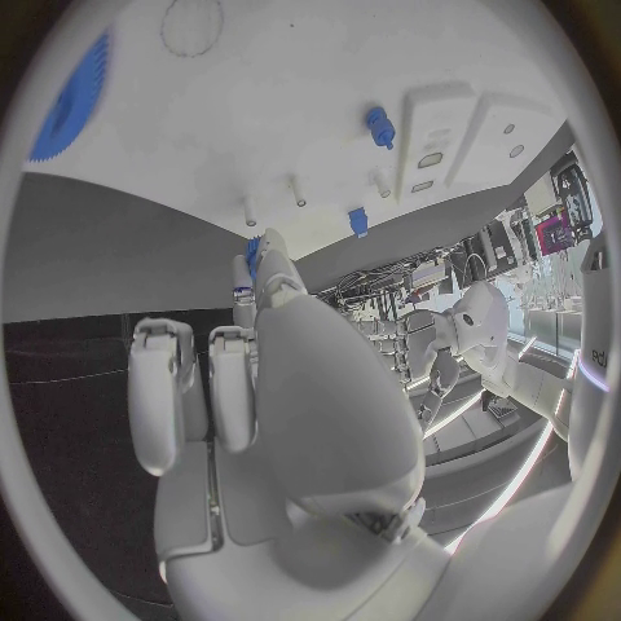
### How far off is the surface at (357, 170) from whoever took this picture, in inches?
4.8in

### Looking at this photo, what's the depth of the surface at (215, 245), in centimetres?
16.9cm

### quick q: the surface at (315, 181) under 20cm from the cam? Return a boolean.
True

